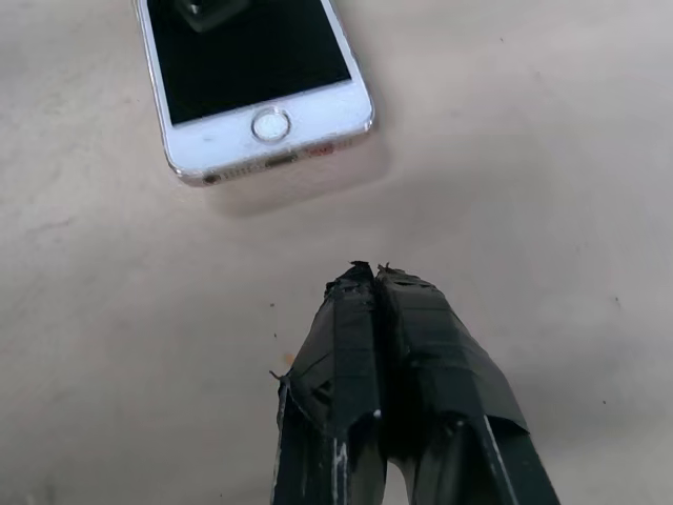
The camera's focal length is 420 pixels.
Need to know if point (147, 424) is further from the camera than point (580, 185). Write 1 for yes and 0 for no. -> 0
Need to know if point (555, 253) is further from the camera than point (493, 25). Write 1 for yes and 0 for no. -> 0
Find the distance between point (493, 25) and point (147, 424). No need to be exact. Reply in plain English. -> Best guess: 157 millimeters.
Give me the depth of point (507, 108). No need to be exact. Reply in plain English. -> Roughly 128 millimeters from the viewpoint.
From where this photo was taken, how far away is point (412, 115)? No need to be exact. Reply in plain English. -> 128 millimeters or so.
